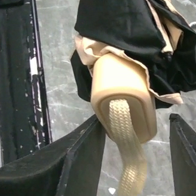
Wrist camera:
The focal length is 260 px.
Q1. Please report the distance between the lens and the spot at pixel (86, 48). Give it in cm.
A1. 12.7 cm

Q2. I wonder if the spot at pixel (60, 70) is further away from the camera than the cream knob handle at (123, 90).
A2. yep

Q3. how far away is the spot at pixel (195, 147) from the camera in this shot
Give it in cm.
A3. 9.1 cm

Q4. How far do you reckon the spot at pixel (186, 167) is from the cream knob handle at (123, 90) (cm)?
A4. 4.6 cm

